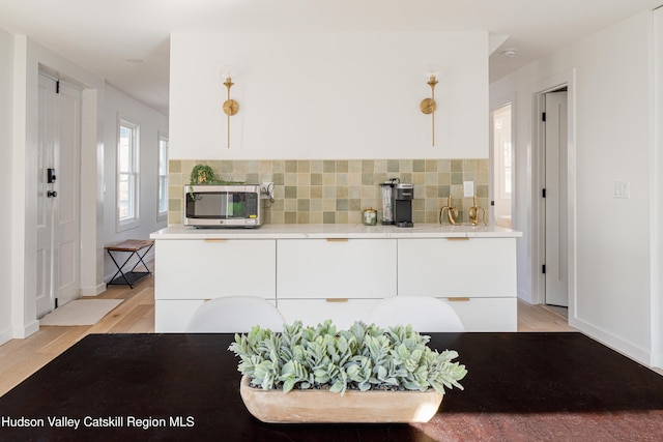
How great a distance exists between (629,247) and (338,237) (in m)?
2.10

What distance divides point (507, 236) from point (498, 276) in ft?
0.84

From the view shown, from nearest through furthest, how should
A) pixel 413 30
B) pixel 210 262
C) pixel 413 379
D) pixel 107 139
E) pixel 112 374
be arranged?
pixel 413 379
pixel 112 374
pixel 210 262
pixel 413 30
pixel 107 139

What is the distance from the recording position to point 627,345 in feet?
10.3

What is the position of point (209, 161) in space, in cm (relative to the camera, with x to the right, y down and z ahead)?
(-93, -45, 342)

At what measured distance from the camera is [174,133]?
3383 millimetres

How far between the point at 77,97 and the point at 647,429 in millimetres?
5163

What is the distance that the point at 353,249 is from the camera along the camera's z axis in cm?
275

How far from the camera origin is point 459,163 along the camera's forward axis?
11.3 feet

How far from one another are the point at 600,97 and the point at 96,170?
472cm

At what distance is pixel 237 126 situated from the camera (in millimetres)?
3402

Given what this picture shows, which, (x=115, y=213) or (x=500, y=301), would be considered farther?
(x=115, y=213)

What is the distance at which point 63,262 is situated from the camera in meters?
4.40

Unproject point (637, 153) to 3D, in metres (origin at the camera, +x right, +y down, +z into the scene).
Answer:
(2.09, -0.46, 3.04)

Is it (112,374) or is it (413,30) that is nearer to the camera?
(112,374)

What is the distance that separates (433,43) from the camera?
3398 mm

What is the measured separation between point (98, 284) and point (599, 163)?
4.92 metres

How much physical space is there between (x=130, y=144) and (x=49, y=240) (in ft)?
7.15

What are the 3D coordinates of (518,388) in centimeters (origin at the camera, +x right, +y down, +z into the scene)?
(41, 37, 99)

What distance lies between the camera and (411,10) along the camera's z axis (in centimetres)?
296

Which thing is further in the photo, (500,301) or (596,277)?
(596,277)

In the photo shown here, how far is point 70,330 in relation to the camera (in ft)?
11.9

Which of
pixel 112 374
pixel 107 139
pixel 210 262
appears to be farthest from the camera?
pixel 107 139
